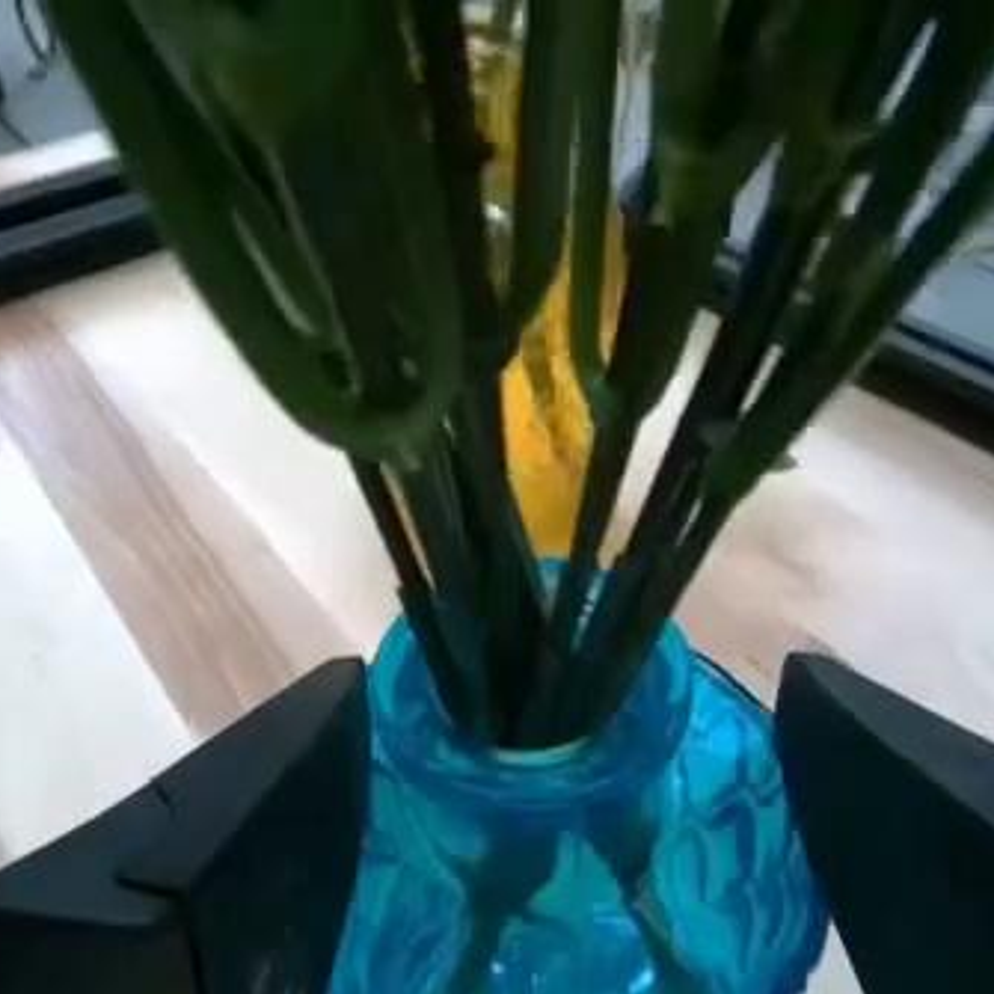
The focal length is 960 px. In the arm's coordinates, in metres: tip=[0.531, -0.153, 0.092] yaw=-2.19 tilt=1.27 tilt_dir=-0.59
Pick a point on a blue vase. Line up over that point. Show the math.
Blue vase: pixel (583, 930)
Spot straight below the gripper: (580, 701)
Gap right in the image ≈ -0.002 m
Gap up in the image ≈ -0.021 m
Image right, in the arm's axes = (cos(yaw), sin(yaw)) = (cos(-2.19), sin(-2.19)) = (-0.580, -0.814)
Image up, in the arm's axes = (-sin(yaw), cos(yaw)) = (0.814, -0.580)
Move = gap right × image right + gap up × image up = -0.002 × (-0.580, -0.814) + (-0.021) × (0.814, -0.580) = (-0.016, 0.014) m
New position = tip + move = (0.531, -0.153) + (-0.016, 0.014) = (0.515, -0.139) m
Length of the move = √((-0.016)² + 0.014²) = 0.021 m
Lined up before moving (within 0.02 m)? 0.021 ≥ 0.02, so no
